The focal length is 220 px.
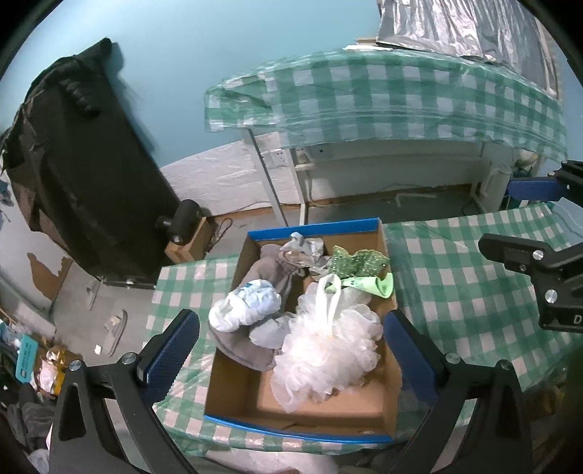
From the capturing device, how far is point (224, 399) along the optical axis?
24.8 cm

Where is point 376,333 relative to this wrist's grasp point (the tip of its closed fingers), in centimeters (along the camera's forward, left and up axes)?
(10.3, -10.1, -6.8)

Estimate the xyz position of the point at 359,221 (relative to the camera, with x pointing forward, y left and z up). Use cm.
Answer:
(32.9, -10.6, 3.6)

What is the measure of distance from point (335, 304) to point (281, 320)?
71 mm

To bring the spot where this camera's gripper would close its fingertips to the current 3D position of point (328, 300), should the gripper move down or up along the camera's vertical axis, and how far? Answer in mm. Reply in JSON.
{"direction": "down", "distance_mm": 28}

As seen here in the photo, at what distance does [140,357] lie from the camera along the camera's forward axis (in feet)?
0.206

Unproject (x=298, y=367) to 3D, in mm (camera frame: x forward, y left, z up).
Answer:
(225, -10, -137)

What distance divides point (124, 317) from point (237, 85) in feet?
3.961

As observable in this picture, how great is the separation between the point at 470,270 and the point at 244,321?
0.420m

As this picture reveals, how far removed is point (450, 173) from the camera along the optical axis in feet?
2.703

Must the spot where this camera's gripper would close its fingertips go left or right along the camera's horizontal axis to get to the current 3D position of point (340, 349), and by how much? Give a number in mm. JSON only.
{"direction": "right", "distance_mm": 55}

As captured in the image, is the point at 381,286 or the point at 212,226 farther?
the point at 212,226

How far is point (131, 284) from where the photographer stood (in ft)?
3.469

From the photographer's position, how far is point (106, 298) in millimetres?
1063

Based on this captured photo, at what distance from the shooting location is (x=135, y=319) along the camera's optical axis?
917mm

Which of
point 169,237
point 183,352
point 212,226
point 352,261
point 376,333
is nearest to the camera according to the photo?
point 183,352

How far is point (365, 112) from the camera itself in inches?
13.81

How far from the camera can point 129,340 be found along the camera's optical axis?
33.22 inches

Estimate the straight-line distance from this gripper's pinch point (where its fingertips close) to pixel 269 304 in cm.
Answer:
13.2

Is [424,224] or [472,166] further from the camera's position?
[472,166]

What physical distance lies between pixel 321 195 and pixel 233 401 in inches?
36.87

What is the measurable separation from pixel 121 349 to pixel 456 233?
141.0 cm

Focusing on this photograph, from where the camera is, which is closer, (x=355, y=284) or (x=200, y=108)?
(x=355, y=284)

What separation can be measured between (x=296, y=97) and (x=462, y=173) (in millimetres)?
938

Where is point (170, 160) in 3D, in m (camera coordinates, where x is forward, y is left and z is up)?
(0.916, 0.578, 0.408)

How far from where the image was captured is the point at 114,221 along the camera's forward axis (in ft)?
2.262

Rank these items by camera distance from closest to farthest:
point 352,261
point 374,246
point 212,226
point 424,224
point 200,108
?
point 352,261 → point 374,246 → point 424,224 → point 200,108 → point 212,226
